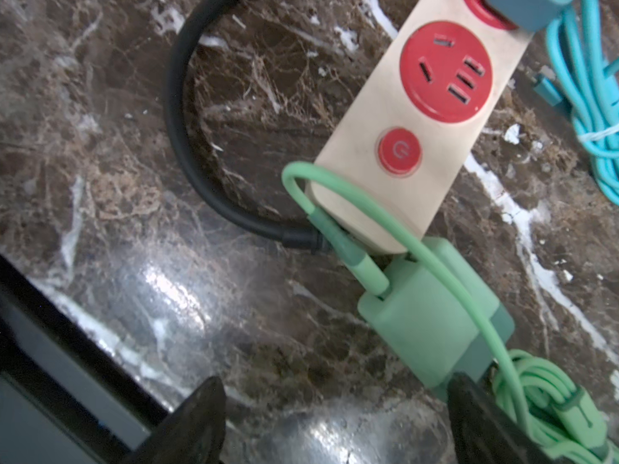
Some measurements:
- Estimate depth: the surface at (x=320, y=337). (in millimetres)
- 122 millimetres
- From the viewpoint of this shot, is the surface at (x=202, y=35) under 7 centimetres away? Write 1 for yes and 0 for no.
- 0
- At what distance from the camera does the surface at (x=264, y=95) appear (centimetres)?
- 12.7 centimetres
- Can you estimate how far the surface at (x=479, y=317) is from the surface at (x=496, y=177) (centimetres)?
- 7.4 centimetres
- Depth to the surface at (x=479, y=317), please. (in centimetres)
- 9.1 centimetres
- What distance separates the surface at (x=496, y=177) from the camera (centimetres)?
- 13.1 centimetres
